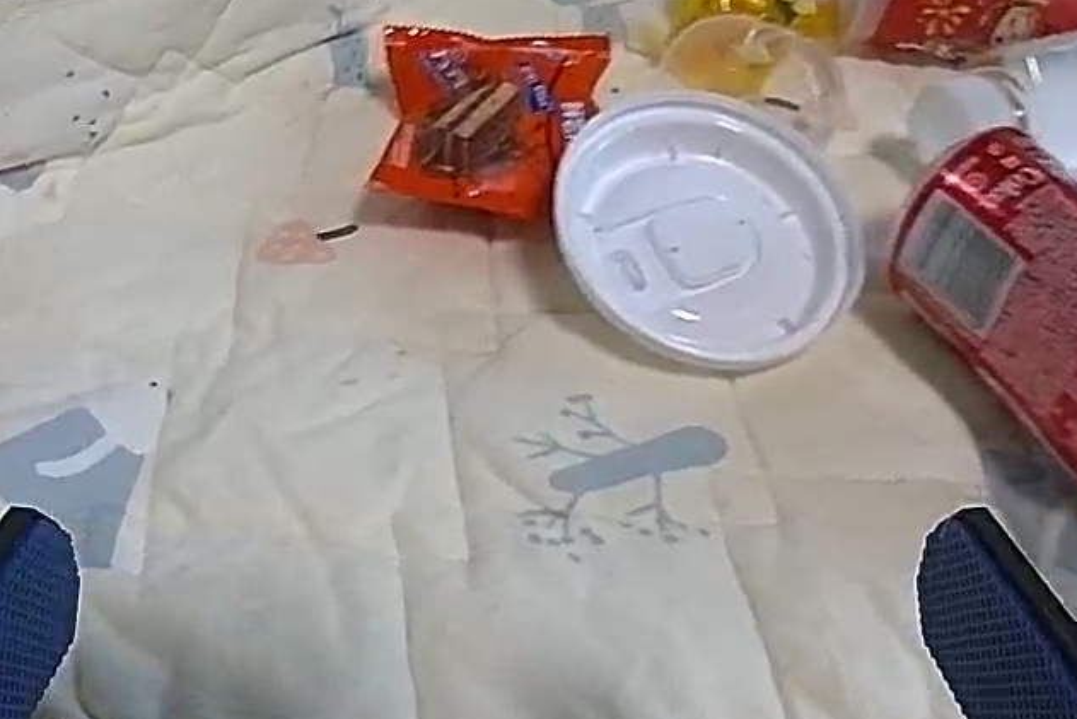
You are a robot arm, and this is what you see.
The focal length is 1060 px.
> To put the white lid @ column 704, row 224 where the orange snack wrapper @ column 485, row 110 is, should it go right or left in the photo?
left
> Considering only the vertical axis of the image, is the quilted cloth @ column 504, row 680 down or up from the white lid?
down
> In the photo, does the quilted cloth @ column 504, row 680 lie right or left of the white lid?
left
> Where is the orange snack wrapper vertically in the frame compared to the white lid, up or down?
up
> Considering only width, is the white lid too wide to pass between fingers opened to 50mm? Reply YES or NO.
YES
